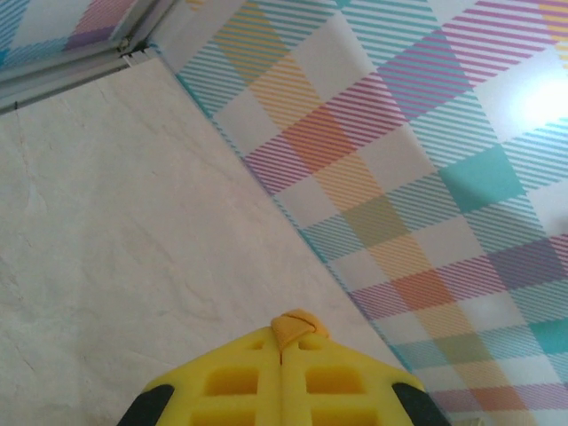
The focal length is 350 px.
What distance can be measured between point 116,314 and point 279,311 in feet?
0.808

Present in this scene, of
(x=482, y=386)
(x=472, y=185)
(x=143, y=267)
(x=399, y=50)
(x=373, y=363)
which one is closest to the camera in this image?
(x=373, y=363)

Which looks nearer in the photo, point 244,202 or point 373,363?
point 373,363

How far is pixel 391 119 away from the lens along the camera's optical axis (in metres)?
0.498

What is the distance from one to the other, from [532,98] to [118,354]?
555 mm

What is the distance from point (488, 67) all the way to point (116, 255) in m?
0.490

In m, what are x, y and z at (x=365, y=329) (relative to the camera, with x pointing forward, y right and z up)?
(0.691, 0.172, -0.230)

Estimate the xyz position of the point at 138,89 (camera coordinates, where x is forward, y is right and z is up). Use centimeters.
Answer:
(47.9, -19.5, 17.3)

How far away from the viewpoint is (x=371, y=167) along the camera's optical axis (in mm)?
550

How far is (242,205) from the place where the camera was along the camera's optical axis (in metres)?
0.554

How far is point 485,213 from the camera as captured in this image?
528 millimetres

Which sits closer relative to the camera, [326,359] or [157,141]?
[326,359]

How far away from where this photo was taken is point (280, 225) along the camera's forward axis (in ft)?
1.992

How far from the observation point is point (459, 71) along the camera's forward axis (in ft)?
1.433

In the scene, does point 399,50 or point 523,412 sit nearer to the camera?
point 399,50

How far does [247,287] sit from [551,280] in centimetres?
48.7

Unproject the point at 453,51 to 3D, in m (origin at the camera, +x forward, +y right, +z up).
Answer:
(0.427, 0.217, 0.201)

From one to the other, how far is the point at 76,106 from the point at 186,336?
0.297 m

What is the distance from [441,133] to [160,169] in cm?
38.9

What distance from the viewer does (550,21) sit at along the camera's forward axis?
0.383m

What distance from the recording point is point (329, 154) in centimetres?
56.1

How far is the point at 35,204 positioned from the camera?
1.091 feet

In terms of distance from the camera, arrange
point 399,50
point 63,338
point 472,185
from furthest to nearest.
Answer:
point 472,185 → point 399,50 → point 63,338
